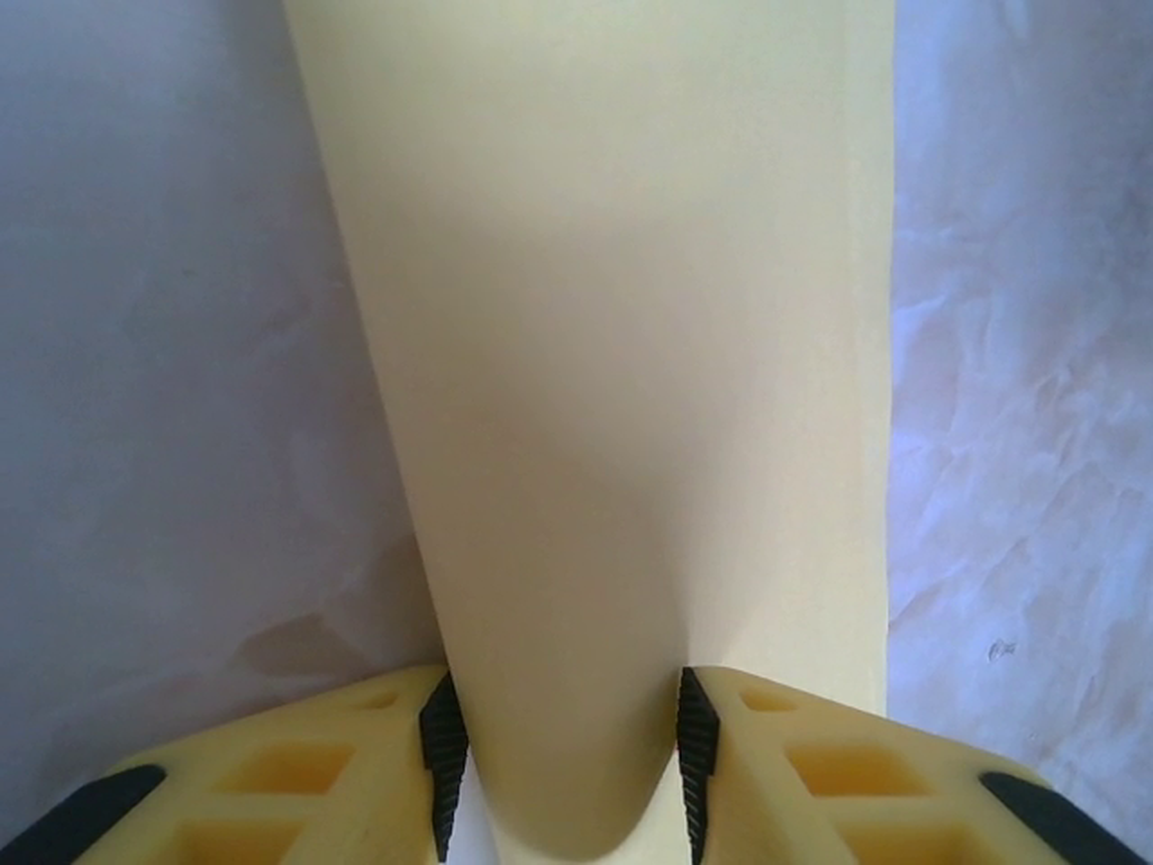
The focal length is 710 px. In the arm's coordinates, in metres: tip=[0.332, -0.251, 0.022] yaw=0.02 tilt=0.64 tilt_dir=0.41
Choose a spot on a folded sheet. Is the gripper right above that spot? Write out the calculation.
Folded sheet: at (595, 361)
Where the gripper would land: (544, 674)
Gap right in the picture ≈ 0.008 m
Gap up in the picture ≈ 0.044 m
Picture right, in the arm's axes = (cos(yaw), sin(yaw)) = (cos(0.02), sin(0.02)) = (1.000, 0.020)
Picture up, in the arm's axes = (-sin(yaw), cos(yaw)) = (-0.020, 1.000)
Move = gap right × picture right + gap up × picture up = 0.008 × (1.000, 0.020) + 0.044 × (-0.020, 1.000) = (0.007, 0.044) m
New position = tip + move = (0.332, -0.251) + (0.007, 0.044) = (0.339, -0.207) m
Distance to move = √(0.007² + 0.044²) = 0.045 m
Lined up (within 0.02 m)? 0.045 ≥ 0.02, so no
